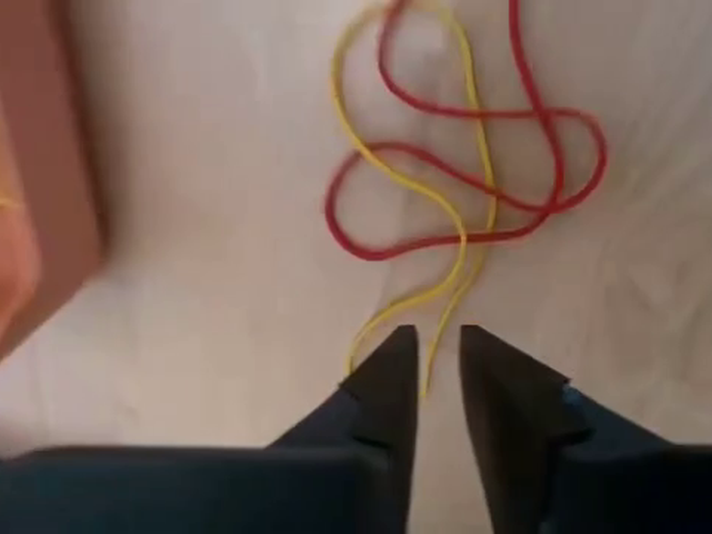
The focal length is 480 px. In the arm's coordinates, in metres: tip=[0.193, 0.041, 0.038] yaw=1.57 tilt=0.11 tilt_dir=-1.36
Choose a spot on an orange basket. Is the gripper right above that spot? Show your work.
Orange basket: at (45, 258)
Spot straight below the gripper: (442, 277)
Gap right in the image ~ -0.109 m
Gap up in the image ~ 0.014 m
Image right, in the arm's axes = (cos(yaw), sin(yaw)) = (cos(1.57), sin(1.57)) = (0.001, 1.000)
Image up, in the arm's axes = (-sin(yaw), cos(yaw)) = (-1.000, 0.001)
Move = gap right * image right + gap up * image up = -0.109 * (0.001, 1.000) + 0.014 * (-1.000, 0.001) = (-0.014, -0.109) m
New position = tip + move = (0.193, 0.041) + (-0.014, -0.109) = (0.179, -0.068) m
Length of the move = sqrt((-0.014)**2 + (-0.109)**2) = 0.110 m
Lined up (within 0.02 m)? 0.110 >= 0.02, so no
